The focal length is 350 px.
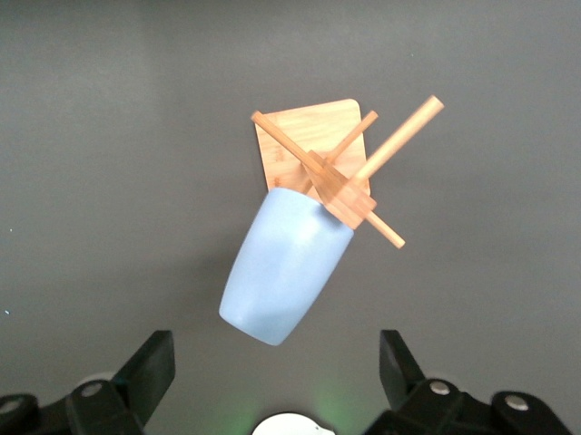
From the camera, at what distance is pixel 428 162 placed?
22.44 inches

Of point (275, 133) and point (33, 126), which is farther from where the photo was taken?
point (33, 126)

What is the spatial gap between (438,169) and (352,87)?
0.638ft

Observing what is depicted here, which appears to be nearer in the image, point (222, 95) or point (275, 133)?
point (275, 133)

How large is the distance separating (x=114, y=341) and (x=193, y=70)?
485mm

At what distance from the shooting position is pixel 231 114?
0.541 meters

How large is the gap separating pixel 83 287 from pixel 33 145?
0.801 ft

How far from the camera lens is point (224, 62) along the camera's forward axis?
1.714ft

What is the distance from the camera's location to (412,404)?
98 millimetres

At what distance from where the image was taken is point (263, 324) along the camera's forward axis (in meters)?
0.252

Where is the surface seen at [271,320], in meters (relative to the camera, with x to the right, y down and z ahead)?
(-0.015, 0.073, 0.252)

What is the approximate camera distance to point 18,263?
58.4 centimetres

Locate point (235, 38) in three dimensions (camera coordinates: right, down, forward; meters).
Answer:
(-0.085, -0.267, 0.515)

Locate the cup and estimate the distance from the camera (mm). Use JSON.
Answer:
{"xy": [286, 265], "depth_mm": 251}

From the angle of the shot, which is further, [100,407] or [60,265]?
[60,265]

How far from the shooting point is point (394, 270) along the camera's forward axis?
2.005 feet

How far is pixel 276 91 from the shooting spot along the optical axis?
53.5 centimetres

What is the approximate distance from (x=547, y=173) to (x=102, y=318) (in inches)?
31.57
